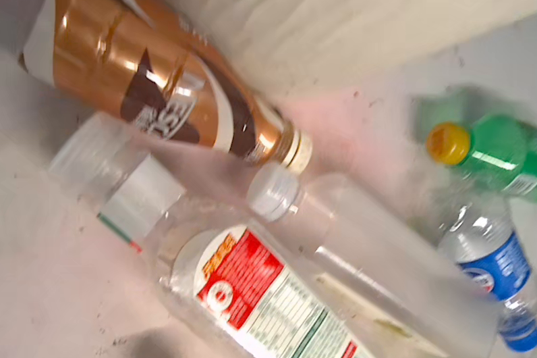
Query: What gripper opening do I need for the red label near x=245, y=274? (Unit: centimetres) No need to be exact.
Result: 3
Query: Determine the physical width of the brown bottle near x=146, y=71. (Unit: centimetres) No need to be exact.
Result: 5
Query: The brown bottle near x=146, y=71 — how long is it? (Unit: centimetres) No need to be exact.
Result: 16
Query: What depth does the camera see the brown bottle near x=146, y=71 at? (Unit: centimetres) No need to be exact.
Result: 21
